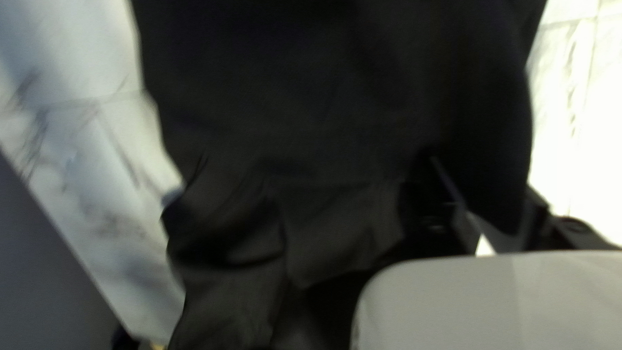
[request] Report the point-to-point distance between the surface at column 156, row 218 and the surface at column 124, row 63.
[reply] About 0.14 m.
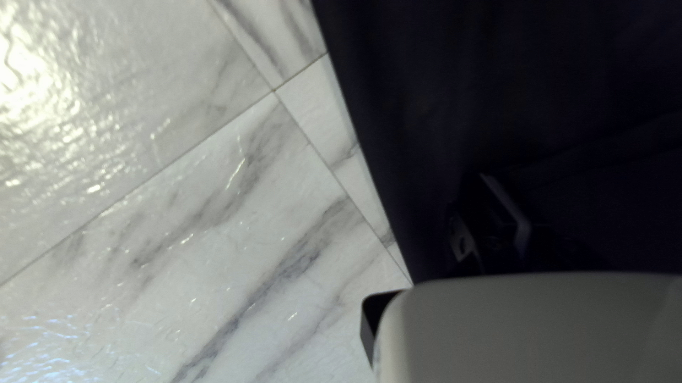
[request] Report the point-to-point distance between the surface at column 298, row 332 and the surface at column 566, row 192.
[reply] About 0.15 m.
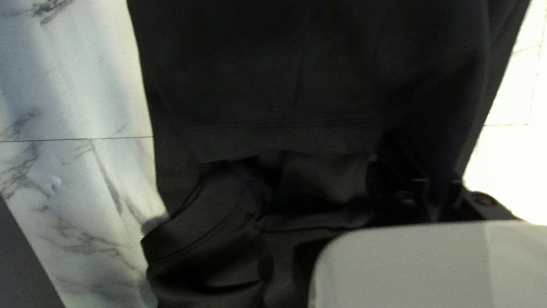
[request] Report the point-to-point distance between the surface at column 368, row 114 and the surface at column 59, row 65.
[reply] About 0.23 m.
